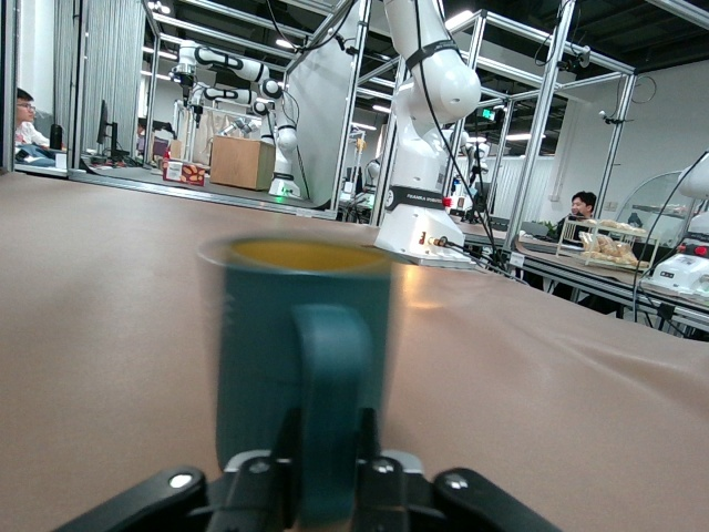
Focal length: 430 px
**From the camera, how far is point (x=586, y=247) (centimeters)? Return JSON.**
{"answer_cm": 172.6}

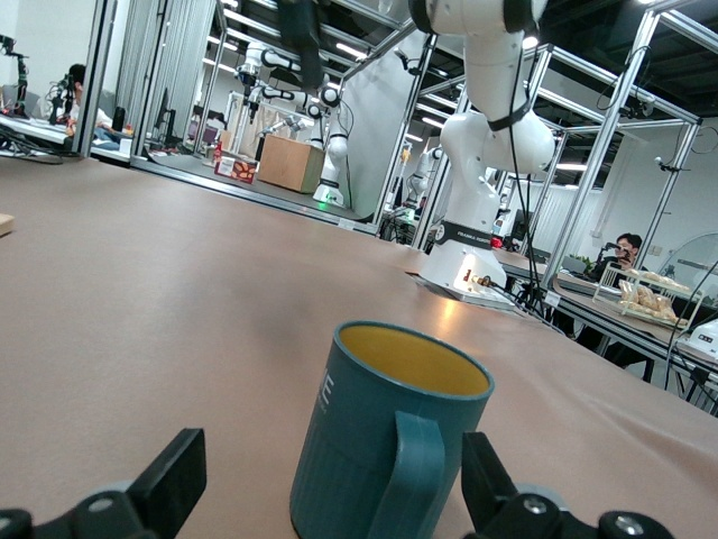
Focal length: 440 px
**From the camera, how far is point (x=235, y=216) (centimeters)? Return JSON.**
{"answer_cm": 113.4}

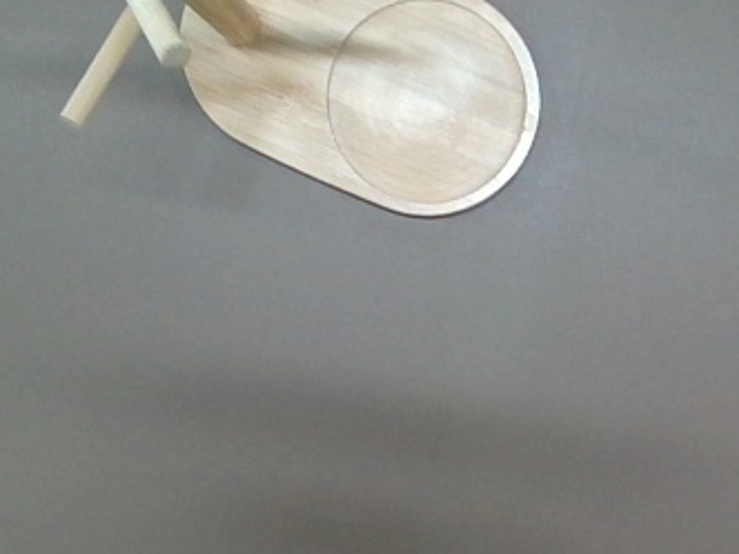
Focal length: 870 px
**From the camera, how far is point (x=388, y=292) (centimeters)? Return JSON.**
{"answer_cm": 54.8}

